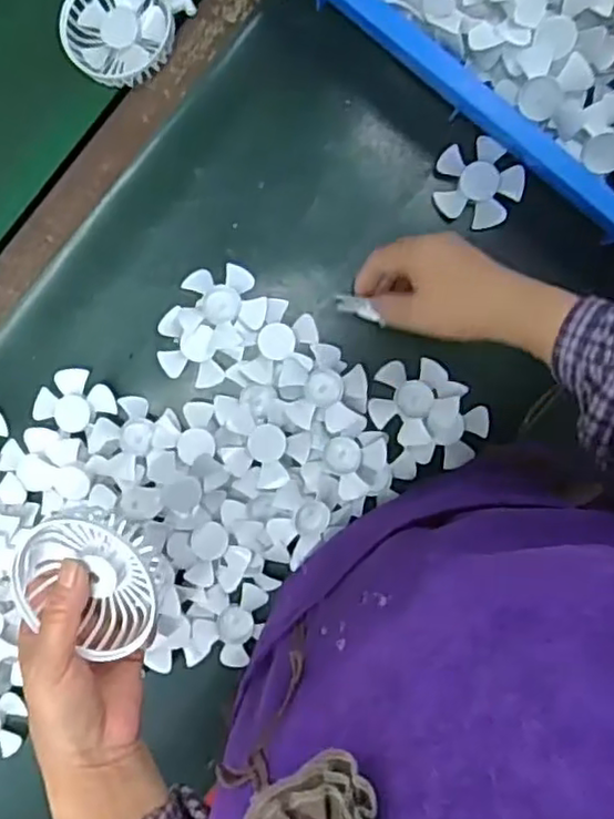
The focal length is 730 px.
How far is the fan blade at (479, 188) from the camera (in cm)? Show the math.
Edges: (481, 135), (481, 230)
Real size ≈ 8.0 cm
Size in the image = 230 - 135 = 95 px
Distance = focal length · real size / size in the image = 730 · 8.0 / 95 = 61.5 cm
